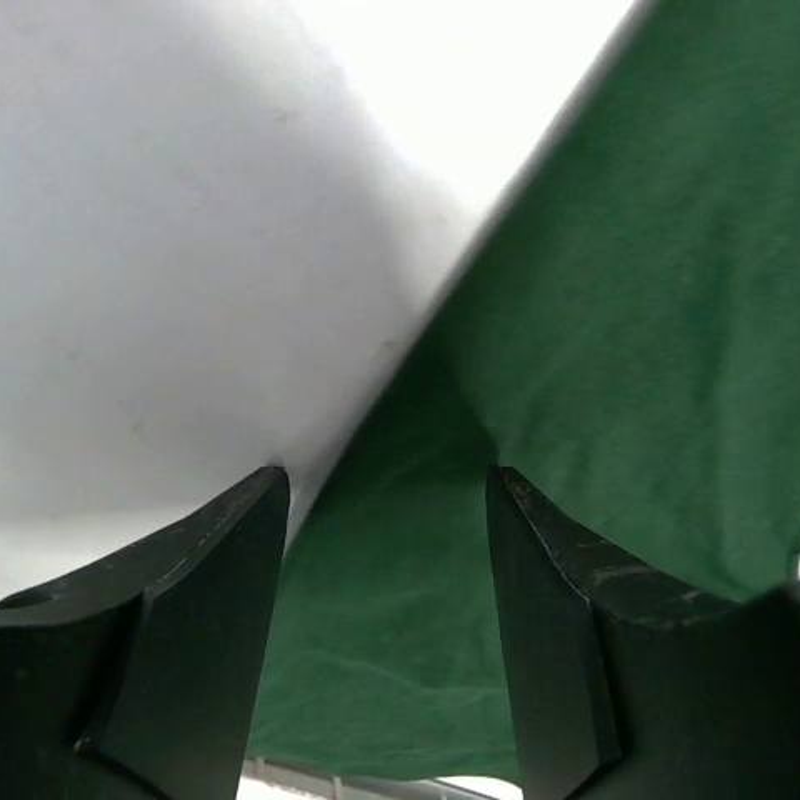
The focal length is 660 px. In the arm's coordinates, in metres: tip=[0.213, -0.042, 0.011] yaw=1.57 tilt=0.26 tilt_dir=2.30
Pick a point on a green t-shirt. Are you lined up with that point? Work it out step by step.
Green t-shirt: pixel (687, 334)
Spot straight below the gripper: (381, 469)
Offset right in the picture ≈ 0.065 m
Offset up in the picture ≈ 0.032 m
Picture right, in the arm's axes = (cos(yaw), sin(yaw)) = (cos(1.57), sin(1.57)) = (0.001, 1.000)
Picture up, in the arm's axes = (-sin(yaw), cos(yaw)) = (-1.000, 0.001)
Move = offset right * picture right + offset up * picture up = 0.065 * (0.001, 1.000) + 0.032 * (-1.000, 0.001) = (-0.032, 0.065) m
Target = tip + move = (0.213, -0.042) + (-0.032, 0.065) = (0.181, 0.023) m
Distance to move = sqrt((-0.032)^2 + 0.065^2) = 0.072 m
Lined up (within 0.02 m)? 0.072 >= 0.02, so no
